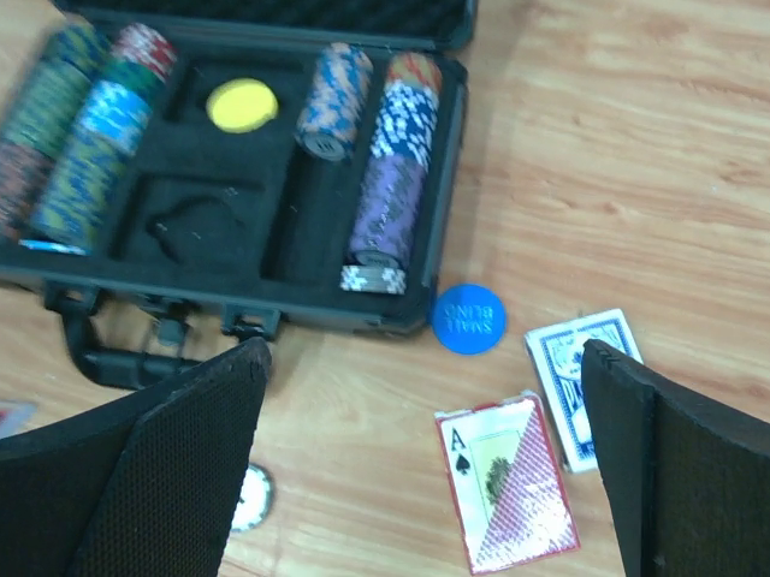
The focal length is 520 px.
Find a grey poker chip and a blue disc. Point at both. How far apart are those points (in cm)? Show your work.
Grey poker chip: at (363, 279), depth ~ 30.5 cm
Blue disc: at (471, 317), depth ~ 35.8 cm
Difference across the image ~ 7.0 cm
Depth difference = 35.8 - 30.5 = 5.3 cm
Distance = sqrt(difference across the image**2 + depth difference**2) = sqrt(7.0**2 + 5.3**2) = 8.8 cm
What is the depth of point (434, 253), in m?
0.33
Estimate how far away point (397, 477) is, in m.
0.33
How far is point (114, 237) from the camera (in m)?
0.34
